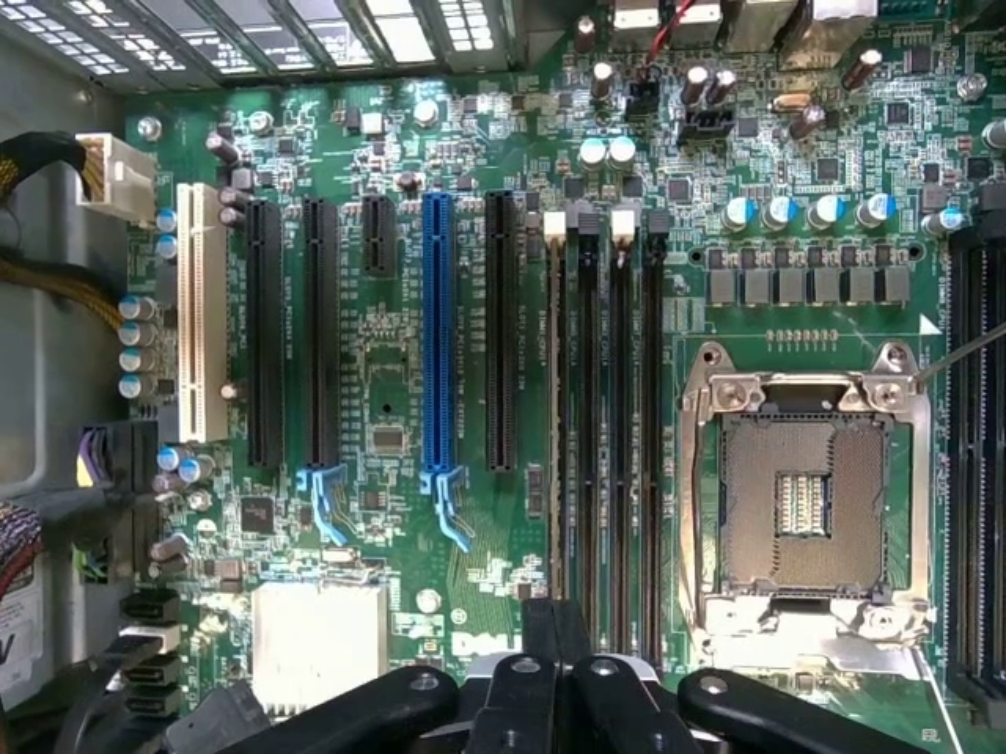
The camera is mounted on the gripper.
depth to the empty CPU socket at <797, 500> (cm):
19.7
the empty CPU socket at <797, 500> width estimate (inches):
1.9
